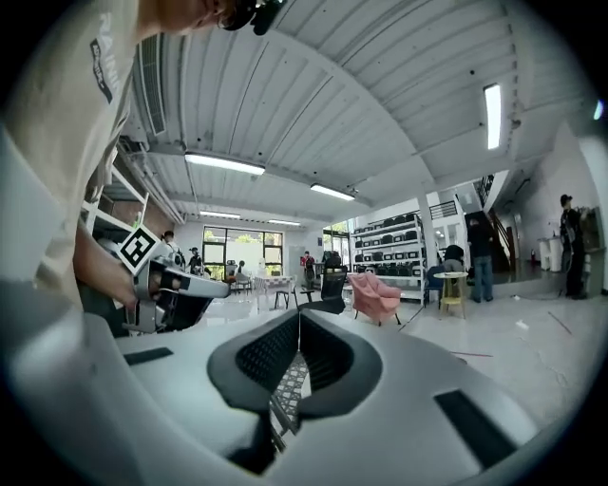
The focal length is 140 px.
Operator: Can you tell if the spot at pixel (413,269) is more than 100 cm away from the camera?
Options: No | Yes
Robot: Yes
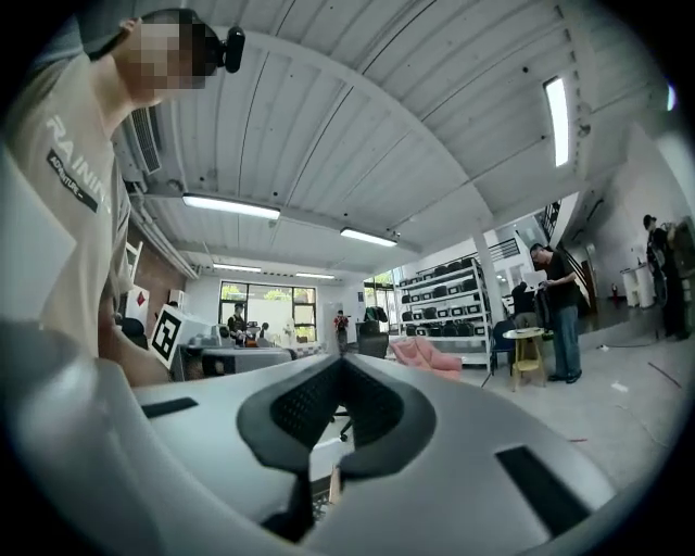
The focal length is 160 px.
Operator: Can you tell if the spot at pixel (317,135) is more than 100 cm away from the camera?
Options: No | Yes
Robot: Yes
